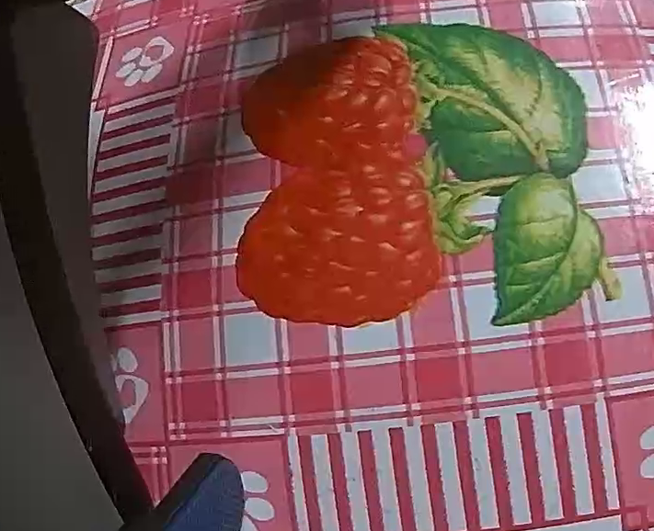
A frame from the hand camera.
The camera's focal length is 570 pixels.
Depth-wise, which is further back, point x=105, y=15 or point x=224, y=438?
Point x=105, y=15 is further.
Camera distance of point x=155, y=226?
Depth: 145 mm.
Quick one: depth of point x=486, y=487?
Its depth is about 108 mm.
